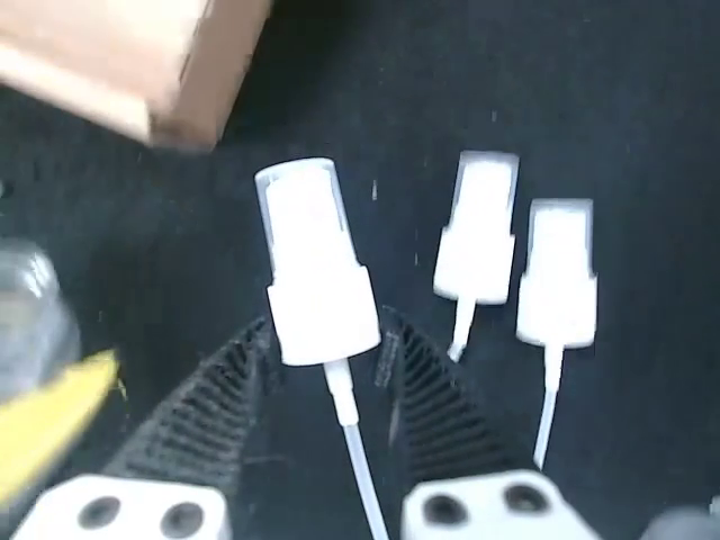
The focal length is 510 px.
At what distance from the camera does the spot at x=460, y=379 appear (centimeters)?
10.6 cm.
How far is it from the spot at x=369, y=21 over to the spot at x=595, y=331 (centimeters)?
12.4 cm.
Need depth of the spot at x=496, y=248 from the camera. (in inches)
6.1 in.
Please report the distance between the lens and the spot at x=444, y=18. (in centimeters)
15.7 cm.
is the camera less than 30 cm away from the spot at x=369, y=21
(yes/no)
Yes.
